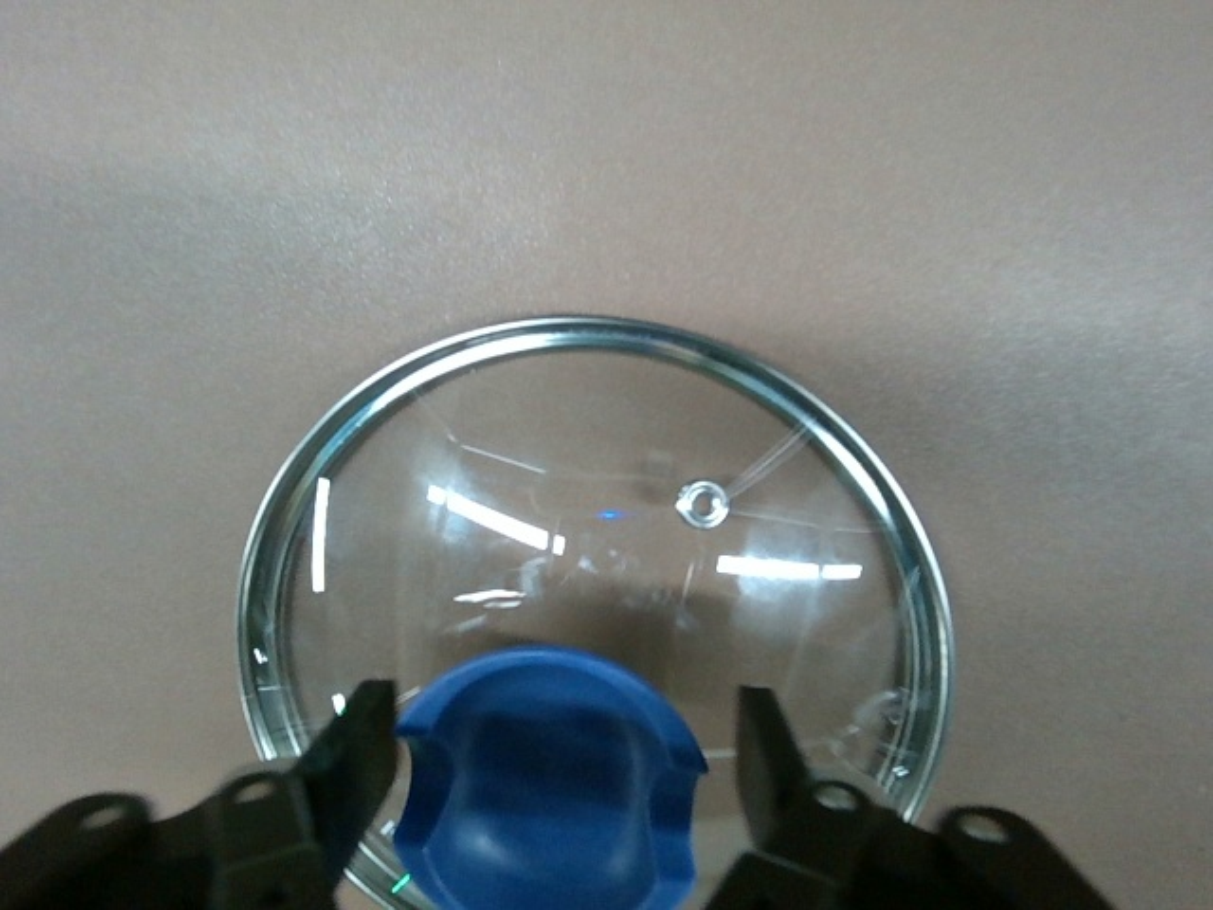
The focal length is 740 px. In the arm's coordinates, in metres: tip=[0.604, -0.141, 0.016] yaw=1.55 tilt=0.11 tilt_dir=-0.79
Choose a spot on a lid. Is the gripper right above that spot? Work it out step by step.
Lid: at (620, 491)
Going straight down, the gripper lands at: (566, 740)
Offset right in the image: about 0.011 m
Offset up in the image: about 0.052 m
Image right, in the arm's axes = (cos(yaw), sin(yaw)) = (cos(1.55), sin(1.55)) = (0.021, 1.000)
Image up, in the arm's axes = (-sin(yaw), cos(yaw)) = (-1.000, 0.021)
Move = offset right * image right + offset up * image up = 0.011 * (0.021, 1.000) + 0.052 * (-1.000, 0.021) = (-0.052, 0.012) m
New position = tip + move = (0.604, -0.141) + (-0.052, 0.012) = (0.552, -0.129) m
Length of the move = sqrt((-0.052)^2 + 0.012^2) = 0.053 m
Lined up (within 0.02 m)? 0.053 >= 0.02, so no
